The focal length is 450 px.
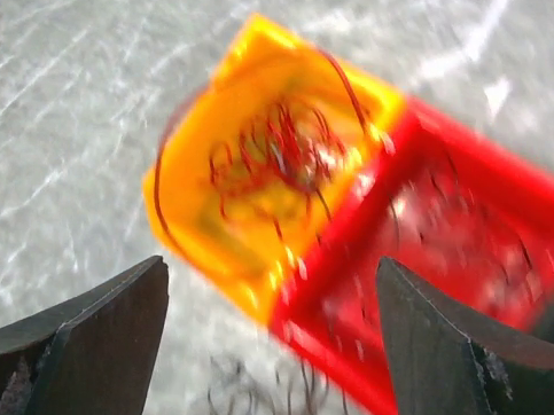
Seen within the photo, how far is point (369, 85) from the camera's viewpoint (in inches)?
10.67

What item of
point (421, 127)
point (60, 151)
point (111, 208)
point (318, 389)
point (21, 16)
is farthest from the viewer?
point (21, 16)

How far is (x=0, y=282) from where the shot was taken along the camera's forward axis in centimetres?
44.6

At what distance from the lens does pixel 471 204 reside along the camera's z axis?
0.313 m

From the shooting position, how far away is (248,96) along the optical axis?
328 millimetres

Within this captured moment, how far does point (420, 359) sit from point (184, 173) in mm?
254

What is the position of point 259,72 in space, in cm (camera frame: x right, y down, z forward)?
(-1.2, -9.3, 31.3)

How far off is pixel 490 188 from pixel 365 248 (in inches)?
3.75

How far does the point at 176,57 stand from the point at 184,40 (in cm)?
1.7

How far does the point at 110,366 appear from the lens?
10.2 cm

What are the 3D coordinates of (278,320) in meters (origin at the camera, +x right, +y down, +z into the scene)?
(0.001, 0.074, 0.296)

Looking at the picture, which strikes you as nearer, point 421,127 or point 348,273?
point 421,127

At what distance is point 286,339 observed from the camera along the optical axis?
30.2cm

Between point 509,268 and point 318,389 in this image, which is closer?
point 509,268

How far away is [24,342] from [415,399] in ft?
0.270

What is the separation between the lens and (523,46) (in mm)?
320

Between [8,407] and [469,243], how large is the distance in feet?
0.983

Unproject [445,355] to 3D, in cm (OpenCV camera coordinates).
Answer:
(3.1, 2.8, 8.3)

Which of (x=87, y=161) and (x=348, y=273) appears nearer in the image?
(x=348, y=273)

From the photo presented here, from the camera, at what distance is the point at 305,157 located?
0.352m

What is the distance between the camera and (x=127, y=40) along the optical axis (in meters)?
0.433

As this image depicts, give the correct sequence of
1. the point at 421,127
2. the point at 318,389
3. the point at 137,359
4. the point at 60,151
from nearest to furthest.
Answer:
the point at 137,359
the point at 421,127
the point at 318,389
the point at 60,151

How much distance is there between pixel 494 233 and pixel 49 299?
0.388 meters
